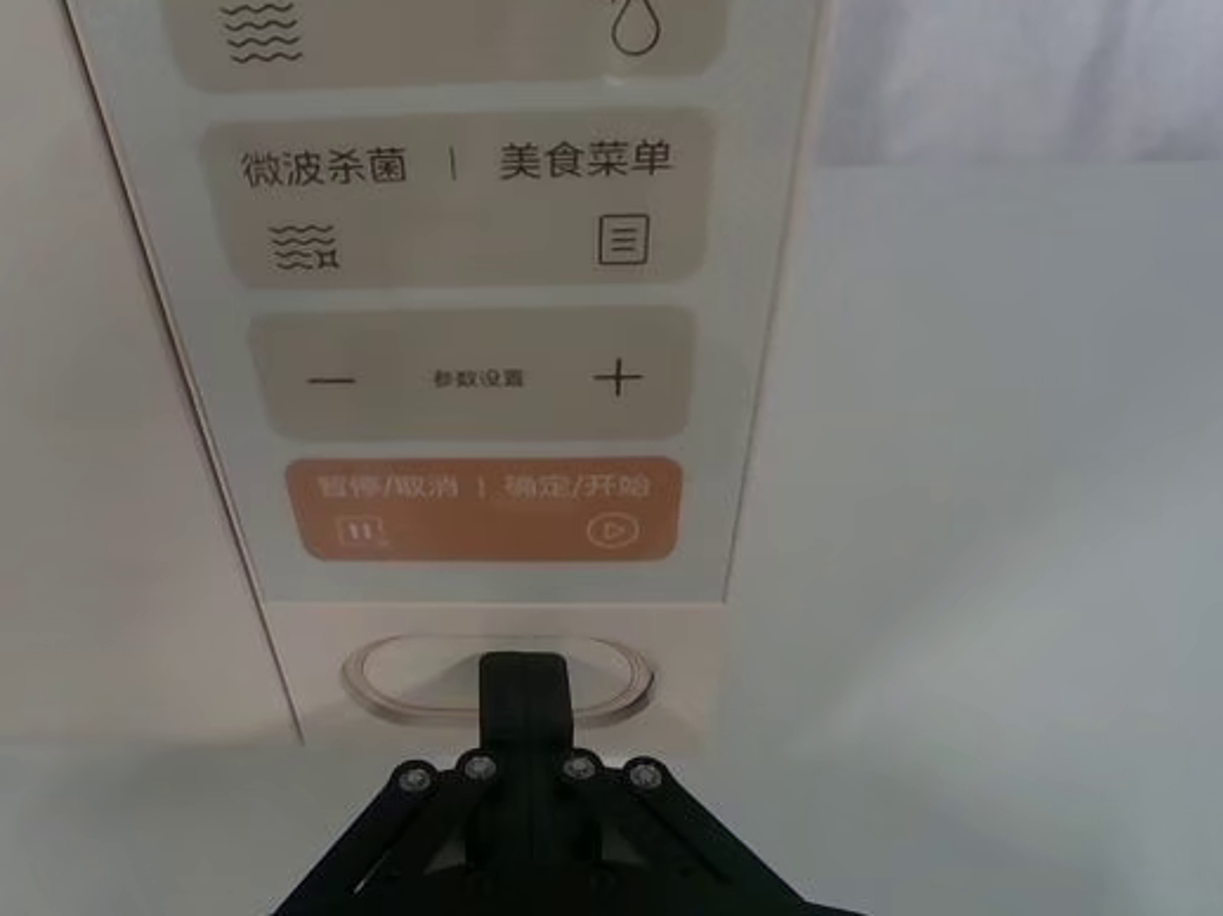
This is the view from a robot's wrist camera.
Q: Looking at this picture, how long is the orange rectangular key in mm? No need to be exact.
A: 58 millimetres
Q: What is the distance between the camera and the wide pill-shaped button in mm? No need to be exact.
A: 169 millimetres
